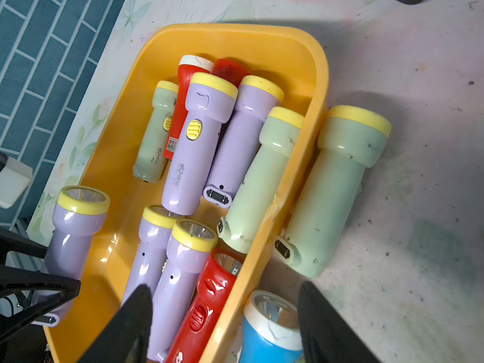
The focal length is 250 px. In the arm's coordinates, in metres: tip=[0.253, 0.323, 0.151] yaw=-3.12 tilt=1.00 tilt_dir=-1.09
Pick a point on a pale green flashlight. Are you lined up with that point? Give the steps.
Pale green flashlight: at (333, 187)
Going straight down, the gripper lands at: (303, 278)
Offset right in the picture ≈ 0.030 m
Offset up in the picture ≈ 0.057 m
Picture right, in the arm's axes = (cos(yaw), sin(yaw)) = (cos(-3.12), sin(-3.12)) = (-1.000, -0.022)
Picture up, in the arm's axes = (-sin(yaw), cos(yaw)) = (0.022, -1.000)
Move = offset right × picture right + offset up × picture up = 0.030 × (-1.000, -0.022) + 0.057 × (0.022, -1.000) = (-0.029, -0.058) m
New position = tip + move = (0.253, 0.323) + (-0.029, -0.058) = (0.224, 0.265) m
Distance to move = √((-0.029)² + (-0.058)²) = 0.065 m
Lined up (within 0.02 m)? 0.065 ≥ 0.02, so no
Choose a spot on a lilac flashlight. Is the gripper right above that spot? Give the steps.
Lilac flashlight: at (77, 225)
Going straight down, the gripper lands at: (303, 278)
Offset right in the picture ≈ -0.186 m
Offset up in the picture ≈ 0.038 m
Picture right, in the arm's axes = (cos(yaw), sin(yaw)) = (cos(-3.12), sin(-3.12)) = (-1.000, -0.022)
Picture up, in the arm's axes = (-sin(yaw), cos(yaw)) = (0.022, -1.000)
Move = offset right × picture right + offset up × picture up = -0.186 × (-1.000, -0.022) + 0.038 × (0.022, -1.000) = (0.187, -0.034) m
New position = tip + move = (0.253, 0.323) + (0.187, -0.034) = (0.440, 0.289) m
Distance to move = √(0.187² + (-0.034)²) = 0.190 m
Lined up (within 0.02 m)? 0.190 ≥ 0.02, so no
